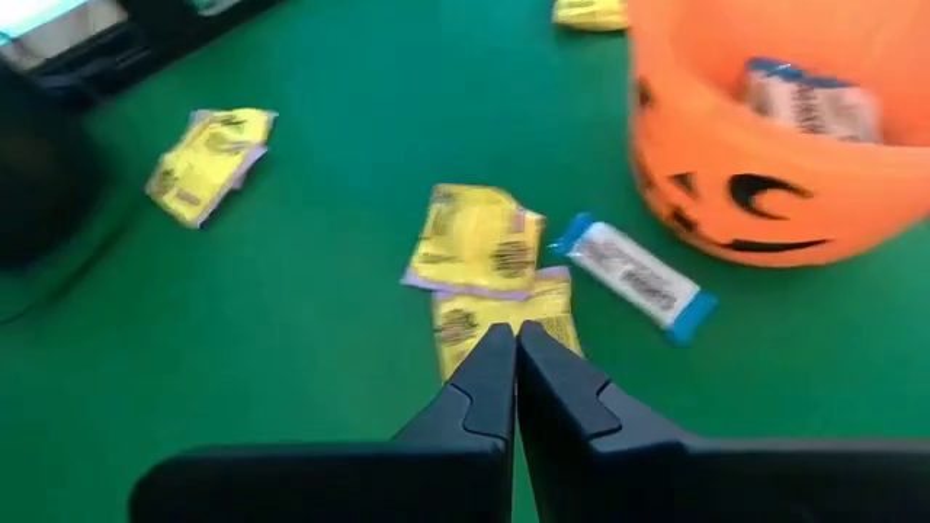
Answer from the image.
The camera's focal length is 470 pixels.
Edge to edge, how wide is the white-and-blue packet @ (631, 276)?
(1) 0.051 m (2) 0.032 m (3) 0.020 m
2

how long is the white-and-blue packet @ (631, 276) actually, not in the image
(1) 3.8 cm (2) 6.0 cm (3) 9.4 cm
3

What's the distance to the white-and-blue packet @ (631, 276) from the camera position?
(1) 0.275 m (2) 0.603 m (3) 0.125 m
1

